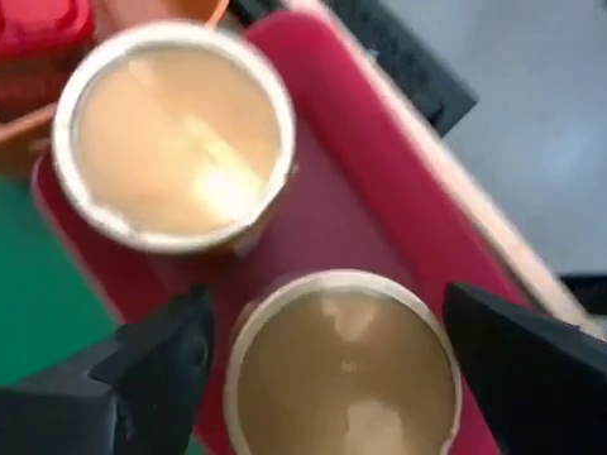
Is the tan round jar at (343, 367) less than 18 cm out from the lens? Yes.
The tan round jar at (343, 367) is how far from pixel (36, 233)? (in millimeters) Roughly 173 mm.
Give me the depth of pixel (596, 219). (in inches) Roughly 44 in.
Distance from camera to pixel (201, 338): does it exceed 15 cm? No.
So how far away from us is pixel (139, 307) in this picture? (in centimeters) Roughly 15 cm.
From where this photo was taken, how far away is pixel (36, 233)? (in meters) Roughly 0.19 m.
